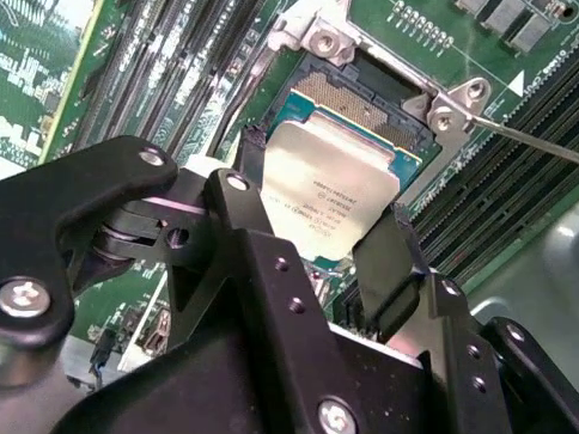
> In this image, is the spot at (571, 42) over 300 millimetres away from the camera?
nope
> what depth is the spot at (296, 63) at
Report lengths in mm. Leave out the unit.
148
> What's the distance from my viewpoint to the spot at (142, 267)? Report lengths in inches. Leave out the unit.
7.8
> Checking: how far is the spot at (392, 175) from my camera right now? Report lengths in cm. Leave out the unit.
14.9
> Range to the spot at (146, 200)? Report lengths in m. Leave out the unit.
0.101
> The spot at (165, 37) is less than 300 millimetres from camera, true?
yep
